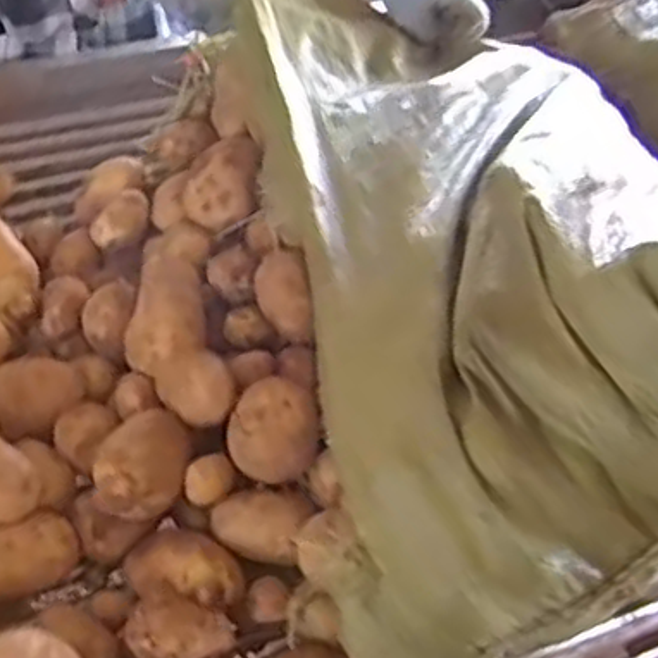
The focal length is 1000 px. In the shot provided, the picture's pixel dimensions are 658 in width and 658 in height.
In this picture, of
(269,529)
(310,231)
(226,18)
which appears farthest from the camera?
(226,18)

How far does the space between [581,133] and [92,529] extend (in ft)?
1.62

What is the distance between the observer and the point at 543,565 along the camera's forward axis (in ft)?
2.10

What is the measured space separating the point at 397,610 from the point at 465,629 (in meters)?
0.04

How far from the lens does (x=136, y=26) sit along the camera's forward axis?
123.8cm

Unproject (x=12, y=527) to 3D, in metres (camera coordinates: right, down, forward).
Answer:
(-0.227, 0.144, 0.688)

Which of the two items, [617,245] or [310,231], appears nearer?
[617,245]

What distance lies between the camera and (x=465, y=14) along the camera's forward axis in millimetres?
1057

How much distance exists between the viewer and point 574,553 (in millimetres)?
656

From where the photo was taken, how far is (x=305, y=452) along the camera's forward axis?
28.50 inches

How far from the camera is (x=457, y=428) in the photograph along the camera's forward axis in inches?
25.90

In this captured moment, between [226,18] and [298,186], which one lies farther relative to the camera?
[226,18]

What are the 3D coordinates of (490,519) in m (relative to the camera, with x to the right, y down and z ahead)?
(0.098, 0.119, 0.634)

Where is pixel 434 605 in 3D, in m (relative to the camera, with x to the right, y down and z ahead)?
(0.066, 0.175, 0.634)

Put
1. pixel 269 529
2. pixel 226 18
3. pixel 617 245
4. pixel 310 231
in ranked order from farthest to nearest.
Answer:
pixel 226 18, pixel 310 231, pixel 269 529, pixel 617 245

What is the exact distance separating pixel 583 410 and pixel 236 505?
9.85 inches

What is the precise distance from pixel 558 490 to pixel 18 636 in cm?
35.3

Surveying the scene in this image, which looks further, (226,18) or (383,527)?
(226,18)

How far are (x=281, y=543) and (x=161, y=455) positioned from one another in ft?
0.36

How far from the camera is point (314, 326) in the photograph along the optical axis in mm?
791

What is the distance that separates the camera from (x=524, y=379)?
666 millimetres

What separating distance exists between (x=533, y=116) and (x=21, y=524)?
53.0 cm

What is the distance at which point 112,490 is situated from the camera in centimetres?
68.6
